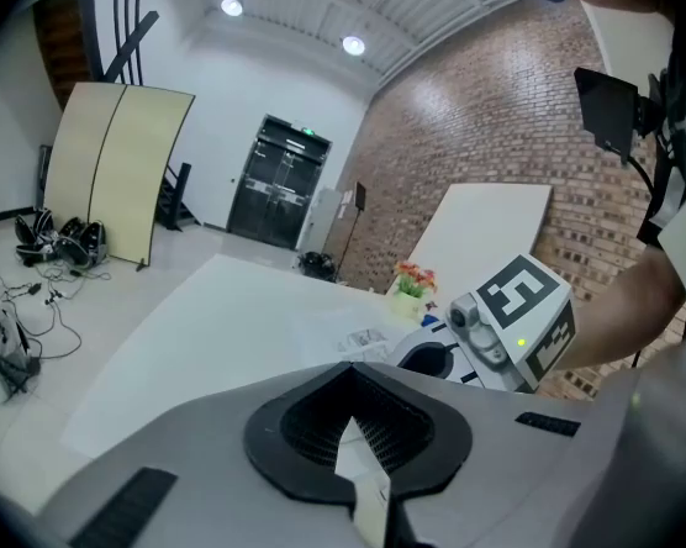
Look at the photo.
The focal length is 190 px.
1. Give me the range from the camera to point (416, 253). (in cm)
154
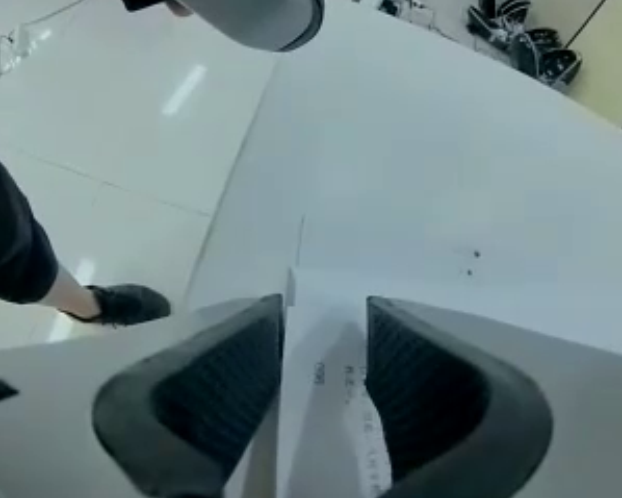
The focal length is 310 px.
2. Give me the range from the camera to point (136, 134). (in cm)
92
